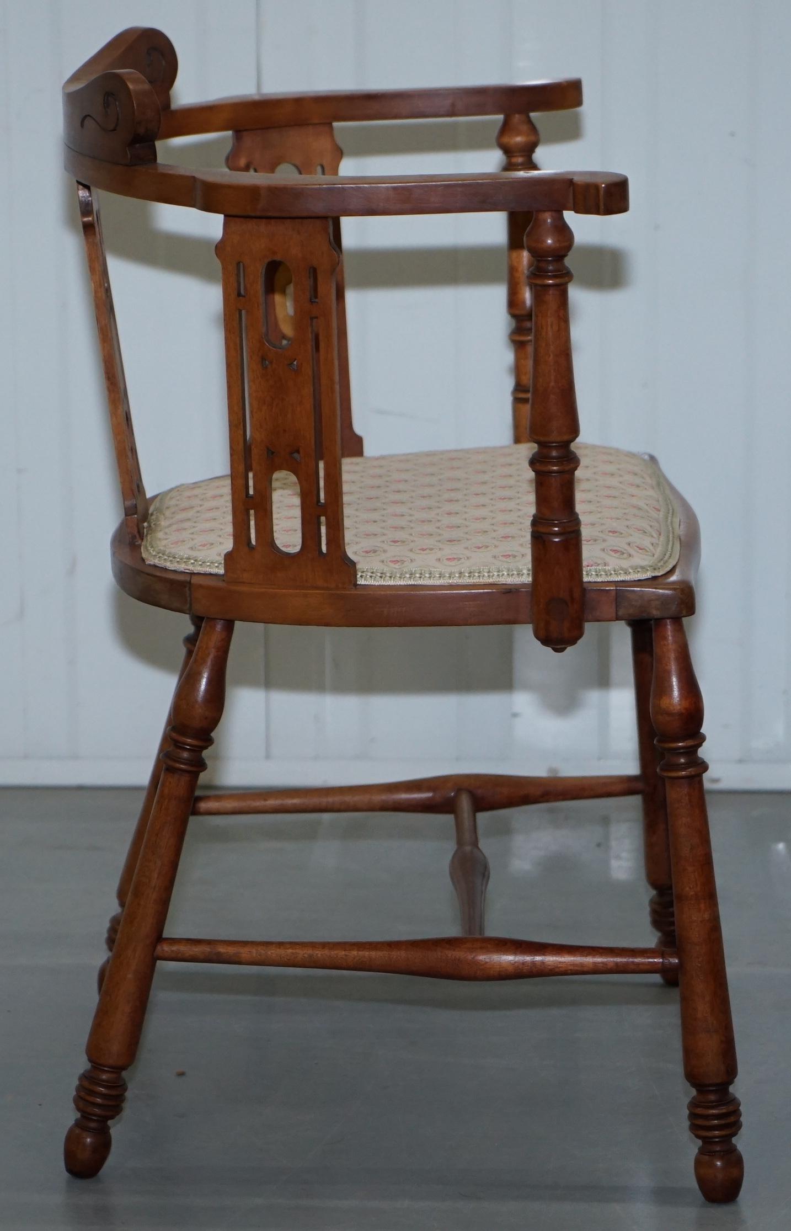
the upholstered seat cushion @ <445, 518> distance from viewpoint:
1.64 m
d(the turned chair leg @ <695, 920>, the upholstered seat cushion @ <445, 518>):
0.33 m
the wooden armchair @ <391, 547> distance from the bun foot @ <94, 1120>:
0.47 m
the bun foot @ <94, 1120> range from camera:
1.64 m
